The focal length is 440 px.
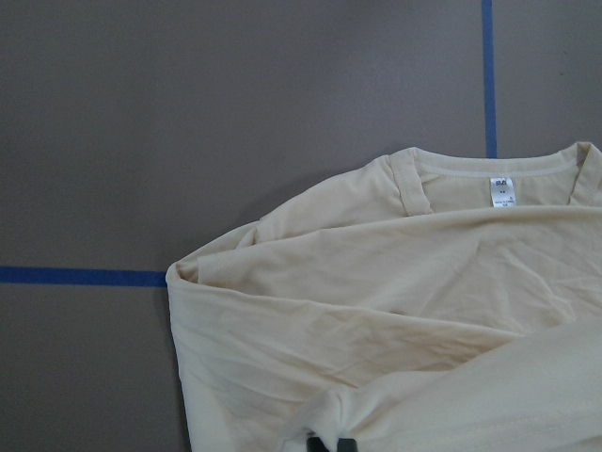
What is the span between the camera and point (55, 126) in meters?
0.280

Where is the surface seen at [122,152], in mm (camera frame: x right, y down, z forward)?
(-117, -50, 288)

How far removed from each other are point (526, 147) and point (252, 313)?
0.261 metres

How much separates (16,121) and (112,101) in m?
0.059

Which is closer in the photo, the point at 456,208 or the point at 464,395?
the point at 464,395

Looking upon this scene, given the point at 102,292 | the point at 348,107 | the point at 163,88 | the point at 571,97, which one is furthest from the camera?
the point at 571,97

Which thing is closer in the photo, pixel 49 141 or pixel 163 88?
pixel 49 141

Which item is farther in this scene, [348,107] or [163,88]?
[348,107]

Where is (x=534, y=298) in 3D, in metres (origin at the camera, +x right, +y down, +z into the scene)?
(0.183, 0.055, 0.343)

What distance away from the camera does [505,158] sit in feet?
1.167

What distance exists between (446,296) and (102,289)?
0.784 ft

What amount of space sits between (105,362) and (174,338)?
44mm

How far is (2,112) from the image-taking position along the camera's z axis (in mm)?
274

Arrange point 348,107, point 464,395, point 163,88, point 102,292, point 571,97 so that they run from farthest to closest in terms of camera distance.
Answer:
point 571,97 → point 348,107 → point 163,88 → point 102,292 → point 464,395

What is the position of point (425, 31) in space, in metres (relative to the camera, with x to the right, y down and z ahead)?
(0.100, -0.158, 0.351)

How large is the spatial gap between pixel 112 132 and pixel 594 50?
0.412 m

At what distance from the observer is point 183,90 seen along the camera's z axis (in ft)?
0.989

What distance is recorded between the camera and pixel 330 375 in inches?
11.79

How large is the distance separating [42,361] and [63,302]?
0.036 metres

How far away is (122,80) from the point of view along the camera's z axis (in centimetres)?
29.3

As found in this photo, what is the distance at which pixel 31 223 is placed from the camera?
271 mm

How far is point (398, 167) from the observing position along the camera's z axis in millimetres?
327

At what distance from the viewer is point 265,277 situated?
29.7 centimetres
